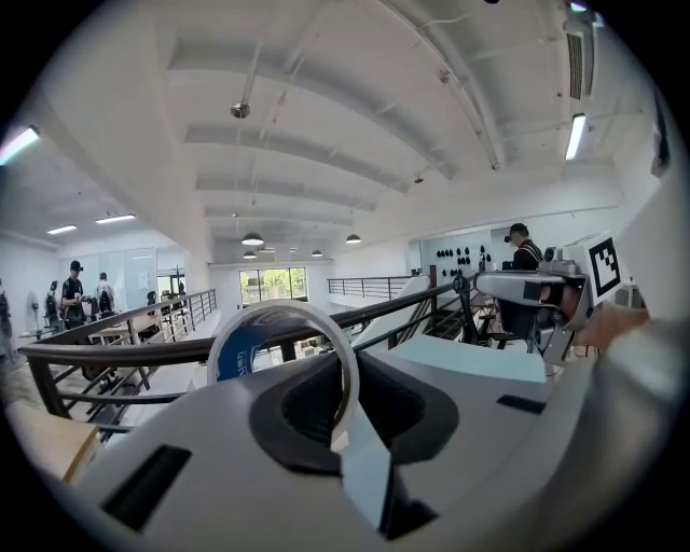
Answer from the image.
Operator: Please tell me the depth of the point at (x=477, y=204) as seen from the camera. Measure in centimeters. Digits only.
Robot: 349.6
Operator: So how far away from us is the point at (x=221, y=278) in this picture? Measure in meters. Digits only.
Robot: 5.681
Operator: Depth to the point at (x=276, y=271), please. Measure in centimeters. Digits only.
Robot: 674.7
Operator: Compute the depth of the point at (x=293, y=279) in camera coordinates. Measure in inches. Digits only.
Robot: 279.5
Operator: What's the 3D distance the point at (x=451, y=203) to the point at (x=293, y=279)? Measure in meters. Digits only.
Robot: 6.617
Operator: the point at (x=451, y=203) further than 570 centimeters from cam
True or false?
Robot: False
